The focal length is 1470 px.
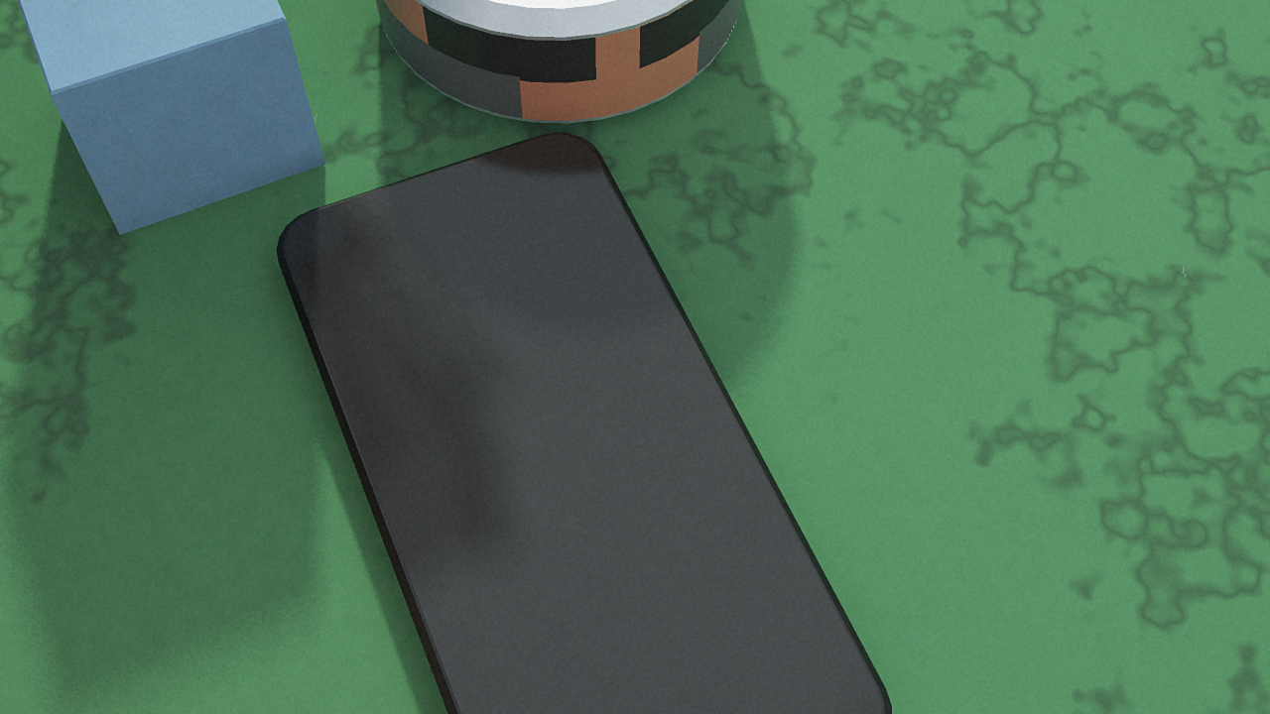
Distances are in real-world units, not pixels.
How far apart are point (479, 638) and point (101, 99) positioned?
0.405 ft

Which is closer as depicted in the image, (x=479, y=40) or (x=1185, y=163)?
(x=479, y=40)

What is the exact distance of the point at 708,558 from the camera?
0.865ft

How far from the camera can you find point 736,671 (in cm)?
25.3

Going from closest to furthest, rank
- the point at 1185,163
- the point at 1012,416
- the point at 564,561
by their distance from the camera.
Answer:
the point at 564,561, the point at 1012,416, the point at 1185,163

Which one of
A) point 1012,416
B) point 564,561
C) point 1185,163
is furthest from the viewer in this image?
point 1185,163

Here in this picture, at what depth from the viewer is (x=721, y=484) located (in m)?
0.271

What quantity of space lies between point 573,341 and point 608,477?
3.0 cm

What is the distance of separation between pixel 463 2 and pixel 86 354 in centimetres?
10.4

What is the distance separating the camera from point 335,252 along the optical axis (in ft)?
0.972

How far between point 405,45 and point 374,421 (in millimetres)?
92

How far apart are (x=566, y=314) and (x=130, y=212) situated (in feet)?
0.309

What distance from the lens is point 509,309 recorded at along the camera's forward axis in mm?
290

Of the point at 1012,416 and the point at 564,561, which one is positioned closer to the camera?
the point at 564,561

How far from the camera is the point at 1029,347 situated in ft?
0.973

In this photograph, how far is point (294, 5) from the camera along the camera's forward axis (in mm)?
341

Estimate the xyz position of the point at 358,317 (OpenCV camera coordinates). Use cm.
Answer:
(-5.4, -0.8, 28.8)

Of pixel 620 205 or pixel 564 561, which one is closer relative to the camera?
pixel 564 561

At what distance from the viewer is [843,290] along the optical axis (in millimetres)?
303

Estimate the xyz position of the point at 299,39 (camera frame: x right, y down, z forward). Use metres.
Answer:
(-0.077, -0.073, 0.336)

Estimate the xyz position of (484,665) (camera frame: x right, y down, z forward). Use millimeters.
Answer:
(-26, 53, 253)

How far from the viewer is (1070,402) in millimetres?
290

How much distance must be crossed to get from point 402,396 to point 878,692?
0.340 feet
